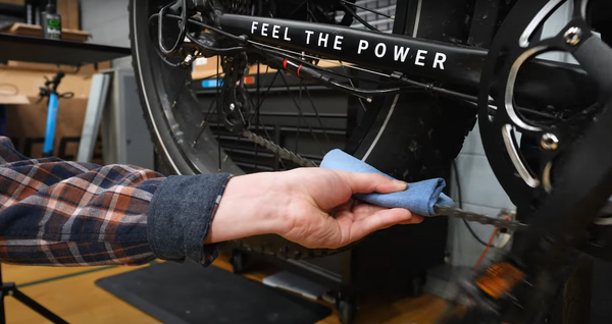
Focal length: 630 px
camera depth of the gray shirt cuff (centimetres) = 63.4
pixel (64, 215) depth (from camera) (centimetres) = 67.9
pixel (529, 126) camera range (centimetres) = 60.1
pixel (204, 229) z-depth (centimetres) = 63.3
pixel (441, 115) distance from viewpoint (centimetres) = 75.8
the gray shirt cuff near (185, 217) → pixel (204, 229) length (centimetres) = 2.3
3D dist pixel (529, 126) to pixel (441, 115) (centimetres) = 16.6
